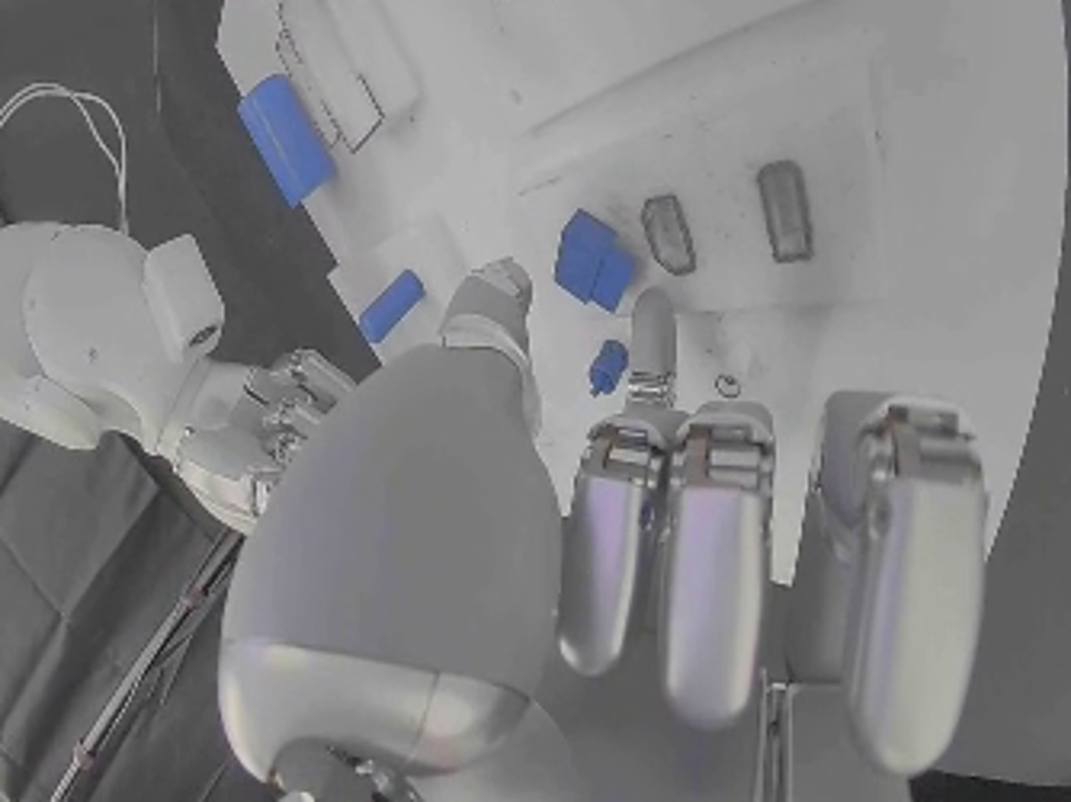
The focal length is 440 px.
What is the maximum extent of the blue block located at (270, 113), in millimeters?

Approx. 59 mm.

